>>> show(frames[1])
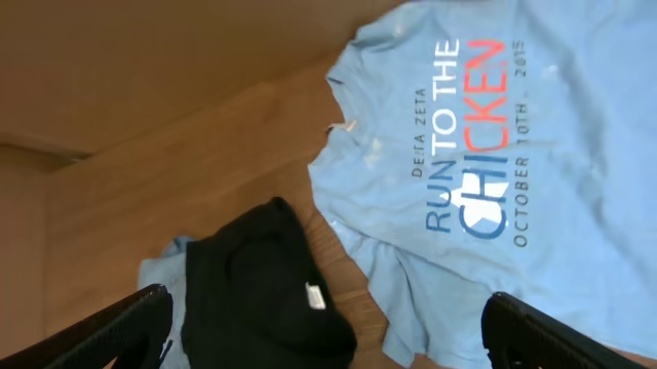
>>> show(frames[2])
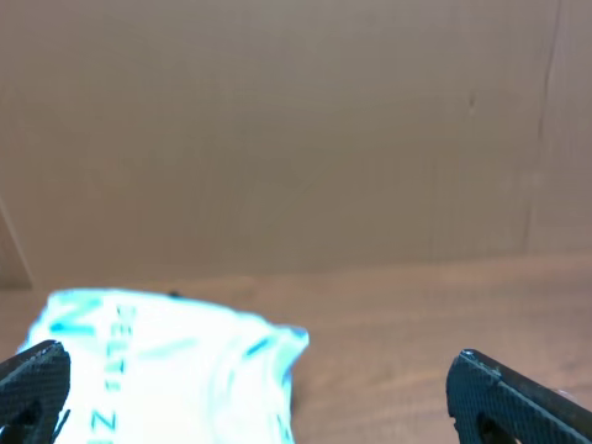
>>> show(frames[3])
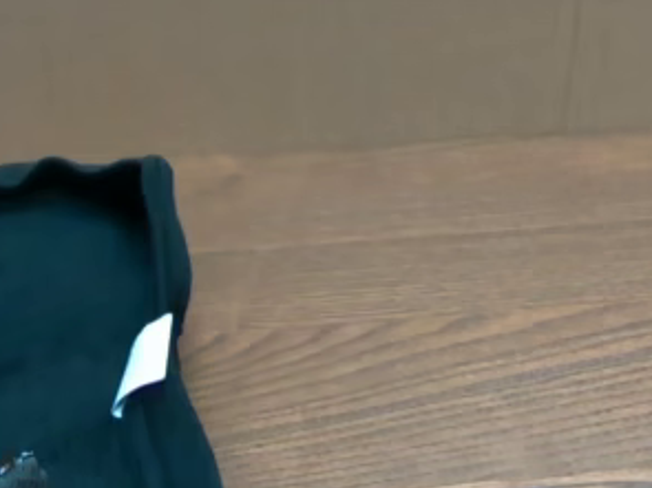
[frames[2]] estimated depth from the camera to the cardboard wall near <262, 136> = 57 centimeters
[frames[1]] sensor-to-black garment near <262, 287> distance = 39 centimeters
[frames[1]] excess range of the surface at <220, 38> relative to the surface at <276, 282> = 8 centimeters
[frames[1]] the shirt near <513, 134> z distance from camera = 46 centimeters
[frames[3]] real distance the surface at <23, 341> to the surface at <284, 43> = 37 centimeters
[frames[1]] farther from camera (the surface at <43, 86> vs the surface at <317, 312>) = the surface at <43, 86>
